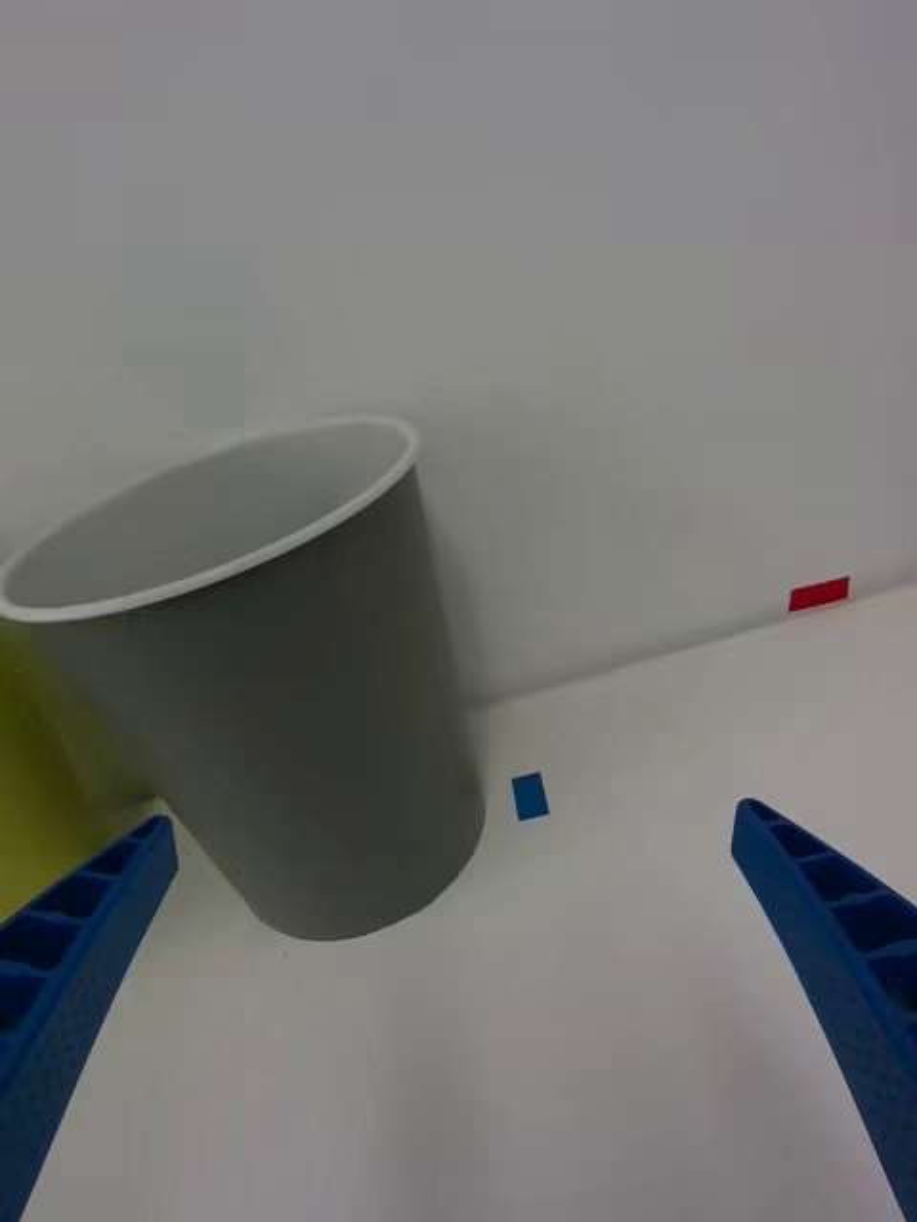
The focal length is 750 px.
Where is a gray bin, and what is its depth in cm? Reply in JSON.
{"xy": [285, 652], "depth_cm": 30.0}
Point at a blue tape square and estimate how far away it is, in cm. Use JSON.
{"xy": [530, 795], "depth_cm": 45.7}
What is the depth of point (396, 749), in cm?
35.5
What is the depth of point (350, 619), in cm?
31.1
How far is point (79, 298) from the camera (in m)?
0.393
